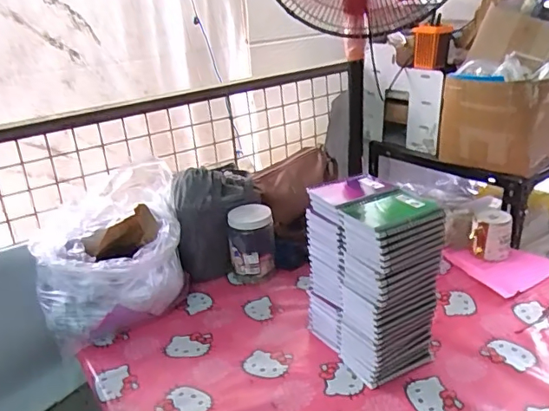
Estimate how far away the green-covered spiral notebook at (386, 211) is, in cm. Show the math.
Edge pixels: (348, 227), (434, 201)
Actual span ≈ 13.8 cm
Span in the image = √((434 − 348)² + (227 − 201)²) = 90 px
Focal length ≈ 500 px
Depth = focal length × actual span ÷ span in the image = 500 × 13.8 ÷ 90 = 76.7 cm
